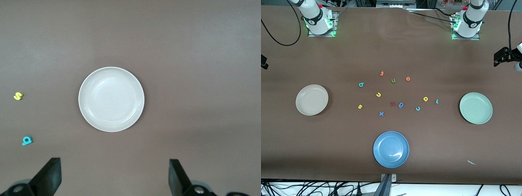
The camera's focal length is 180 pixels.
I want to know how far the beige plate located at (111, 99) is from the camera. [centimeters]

I'd say 57.1 centimetres.

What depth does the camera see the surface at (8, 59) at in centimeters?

Maybe 55.6 centimetres.

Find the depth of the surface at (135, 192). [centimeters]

Roughly 61.4 centimetres.

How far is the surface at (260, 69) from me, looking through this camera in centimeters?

That's 57.2 centimetres.

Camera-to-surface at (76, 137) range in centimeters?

Depth: 59.1 centimetres.

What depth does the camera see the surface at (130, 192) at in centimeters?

It's 61.4 centimetres away.

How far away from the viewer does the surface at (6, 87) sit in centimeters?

Close to 56.6 centimetres.

